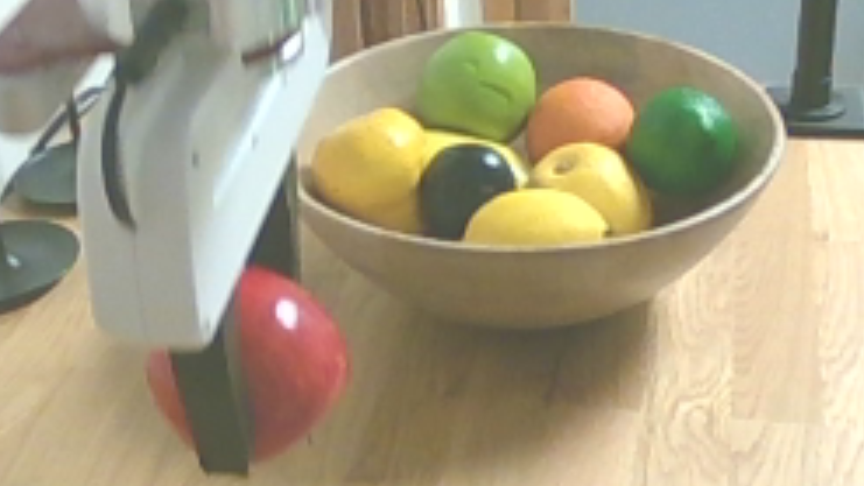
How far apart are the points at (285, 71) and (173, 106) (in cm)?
10.8
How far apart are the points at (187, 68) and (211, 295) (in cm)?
7.1
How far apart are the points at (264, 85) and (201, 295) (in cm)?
9.9
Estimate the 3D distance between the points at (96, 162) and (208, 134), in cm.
3.5
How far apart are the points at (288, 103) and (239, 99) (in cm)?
5.8
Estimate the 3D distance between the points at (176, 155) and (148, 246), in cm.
3.0
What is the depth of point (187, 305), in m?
0.416
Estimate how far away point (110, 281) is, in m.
0.416
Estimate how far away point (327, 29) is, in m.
0.571
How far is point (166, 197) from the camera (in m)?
0.401
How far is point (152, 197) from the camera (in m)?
0.402
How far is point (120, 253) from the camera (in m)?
0.411
